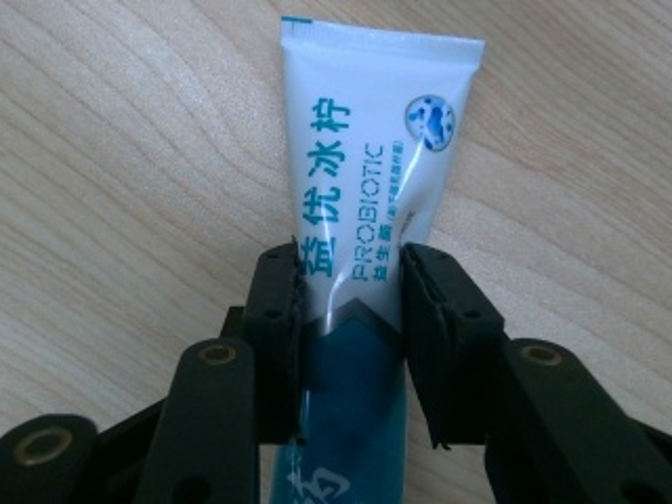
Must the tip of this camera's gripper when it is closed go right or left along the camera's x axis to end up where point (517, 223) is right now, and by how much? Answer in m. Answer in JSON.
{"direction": "right", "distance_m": 0.043}

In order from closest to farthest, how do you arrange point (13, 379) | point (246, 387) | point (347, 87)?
point (246, 387), point (347, 87), point (13, 379)

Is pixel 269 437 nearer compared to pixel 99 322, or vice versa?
pixel 269 437

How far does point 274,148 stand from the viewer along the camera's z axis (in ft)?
0.373

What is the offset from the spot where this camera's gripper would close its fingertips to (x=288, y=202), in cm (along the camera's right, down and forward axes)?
(-1.5, -1.9, 0.1)

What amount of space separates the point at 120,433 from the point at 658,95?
142mm

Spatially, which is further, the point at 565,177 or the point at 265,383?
the point at 565,177

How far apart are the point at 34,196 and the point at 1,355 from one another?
0.134 ft

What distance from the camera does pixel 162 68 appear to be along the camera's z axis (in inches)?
4.39

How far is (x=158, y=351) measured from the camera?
112mm

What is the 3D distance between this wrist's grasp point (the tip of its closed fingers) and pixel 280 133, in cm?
4.0

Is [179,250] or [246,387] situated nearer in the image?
[246,387]

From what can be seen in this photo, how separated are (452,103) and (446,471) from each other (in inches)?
3.52

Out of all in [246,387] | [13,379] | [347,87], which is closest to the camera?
[246,387]

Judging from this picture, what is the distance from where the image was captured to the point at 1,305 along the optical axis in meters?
0.109

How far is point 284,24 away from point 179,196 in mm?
48

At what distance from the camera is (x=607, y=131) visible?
120 mm

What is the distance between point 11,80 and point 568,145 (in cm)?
14.1

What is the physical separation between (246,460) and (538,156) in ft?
0.340

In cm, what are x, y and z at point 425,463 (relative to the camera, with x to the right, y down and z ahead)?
(2.3, 5.4, 11.7)

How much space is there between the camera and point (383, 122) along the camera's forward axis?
8.7cm

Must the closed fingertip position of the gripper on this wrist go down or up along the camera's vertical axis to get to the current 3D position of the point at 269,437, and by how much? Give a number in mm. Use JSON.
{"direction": "down", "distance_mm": 25}

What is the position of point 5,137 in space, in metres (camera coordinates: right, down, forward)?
(-0.083, -0.029, 0.109)

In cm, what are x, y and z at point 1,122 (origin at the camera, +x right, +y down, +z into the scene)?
(-8.4, -3.2, 10.9)

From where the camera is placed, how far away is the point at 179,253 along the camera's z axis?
0.369ft

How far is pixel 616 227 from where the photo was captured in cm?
12.0

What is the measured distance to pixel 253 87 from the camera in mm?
113
